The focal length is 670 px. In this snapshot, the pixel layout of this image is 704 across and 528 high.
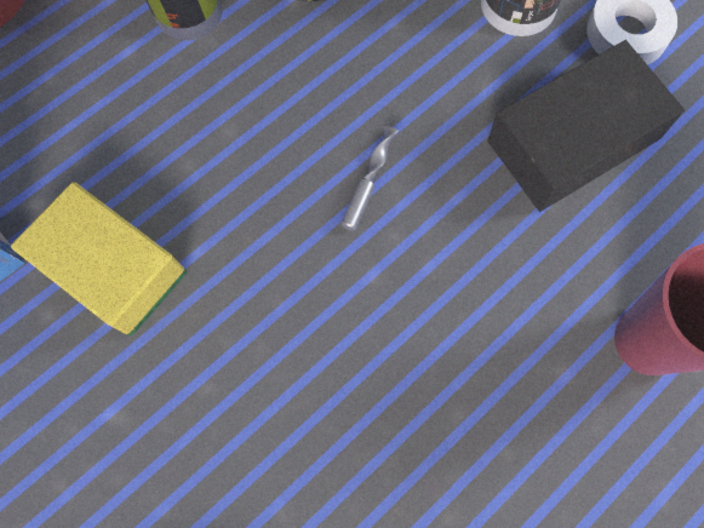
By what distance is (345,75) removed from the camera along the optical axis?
1.706 feet

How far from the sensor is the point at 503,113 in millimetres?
456

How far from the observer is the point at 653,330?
0.368 m

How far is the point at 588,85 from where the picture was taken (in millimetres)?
459

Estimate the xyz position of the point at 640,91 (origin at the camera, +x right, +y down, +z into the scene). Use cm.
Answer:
(20.1, -12.1, 45.6)

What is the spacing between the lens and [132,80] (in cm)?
52.6

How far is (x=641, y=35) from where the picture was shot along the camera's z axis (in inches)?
19.60

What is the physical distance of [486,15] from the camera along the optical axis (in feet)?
1.729

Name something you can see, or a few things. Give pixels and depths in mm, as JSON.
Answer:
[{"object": "sponge", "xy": [99, 259], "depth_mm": 444}]

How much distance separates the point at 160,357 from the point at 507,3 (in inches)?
14.03

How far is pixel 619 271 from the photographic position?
0.464 metres

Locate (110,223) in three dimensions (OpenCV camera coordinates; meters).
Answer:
(-0.157, -0.027, 0.451)
